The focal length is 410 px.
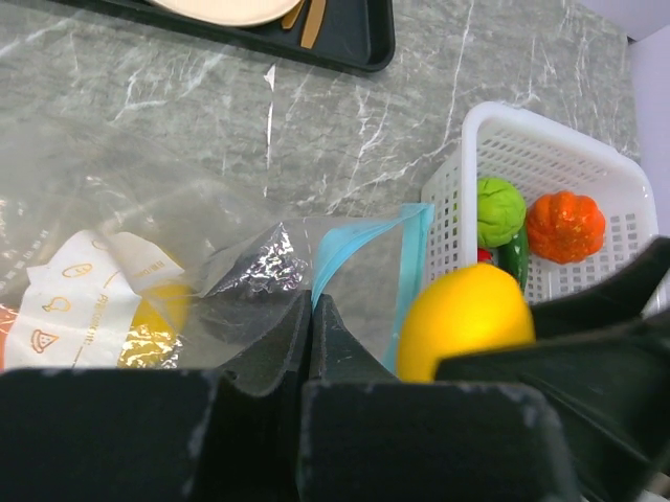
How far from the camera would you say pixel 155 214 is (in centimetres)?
29.8

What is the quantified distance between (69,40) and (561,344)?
0.36m

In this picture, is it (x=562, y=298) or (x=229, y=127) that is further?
(x=229, y=127)

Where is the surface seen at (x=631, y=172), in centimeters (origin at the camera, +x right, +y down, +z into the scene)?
(30.2, -8.3, 41.0)

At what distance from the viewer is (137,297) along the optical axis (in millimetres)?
257

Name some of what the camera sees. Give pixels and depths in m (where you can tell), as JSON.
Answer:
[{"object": "orange fruit", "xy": [566, 226], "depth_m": 0.406}, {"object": "blue zipper", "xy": [361, 236]}]

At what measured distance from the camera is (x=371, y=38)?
1.356ft

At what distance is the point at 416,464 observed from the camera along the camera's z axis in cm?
2.9

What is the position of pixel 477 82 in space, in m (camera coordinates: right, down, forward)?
(0.171, -0.204, 0.483)

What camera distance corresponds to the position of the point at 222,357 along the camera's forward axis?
0.964 feet

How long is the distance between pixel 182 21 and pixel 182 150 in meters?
0.10

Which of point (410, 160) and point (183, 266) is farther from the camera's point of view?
point (410, 160)

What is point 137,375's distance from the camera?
0.110 ft

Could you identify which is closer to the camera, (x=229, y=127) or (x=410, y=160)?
(x=229, y=127)

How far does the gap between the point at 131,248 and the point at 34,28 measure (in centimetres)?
16.5

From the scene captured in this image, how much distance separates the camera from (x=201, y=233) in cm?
31.2

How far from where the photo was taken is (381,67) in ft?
1.28

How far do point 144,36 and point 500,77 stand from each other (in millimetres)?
405
